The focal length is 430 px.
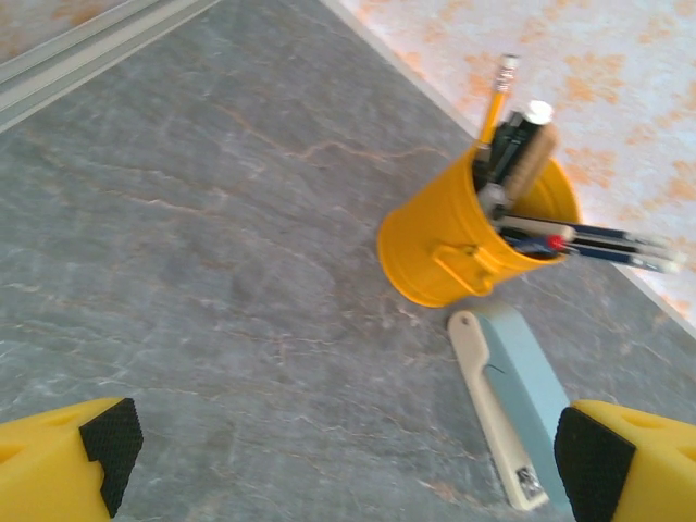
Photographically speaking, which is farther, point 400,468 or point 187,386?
point 400,468

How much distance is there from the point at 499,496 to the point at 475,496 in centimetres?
2.2

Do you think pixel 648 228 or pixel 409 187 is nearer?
pixel 409 187

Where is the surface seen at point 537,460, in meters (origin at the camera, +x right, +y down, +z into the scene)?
(0.134, 0.136, 0.291)

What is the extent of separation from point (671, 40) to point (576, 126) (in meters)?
0.10

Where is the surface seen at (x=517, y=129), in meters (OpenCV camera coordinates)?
(0.109, -0.083, 0.266)

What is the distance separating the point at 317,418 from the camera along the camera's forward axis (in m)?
0.28

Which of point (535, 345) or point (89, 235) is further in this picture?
point (535, 345)

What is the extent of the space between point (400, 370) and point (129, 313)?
191mm

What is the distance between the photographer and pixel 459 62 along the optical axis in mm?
439

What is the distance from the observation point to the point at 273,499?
0.846ft

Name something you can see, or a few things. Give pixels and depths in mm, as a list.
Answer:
- yellow pen cup (468, 245): 263 mm

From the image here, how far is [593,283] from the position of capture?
0.44 meters

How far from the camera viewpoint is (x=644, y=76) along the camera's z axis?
0.36m

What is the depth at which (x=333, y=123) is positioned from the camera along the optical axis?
14.85 inches

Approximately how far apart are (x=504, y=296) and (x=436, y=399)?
0.12 metres

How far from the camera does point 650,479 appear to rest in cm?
6.6

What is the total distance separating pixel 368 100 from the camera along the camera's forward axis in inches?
15.91
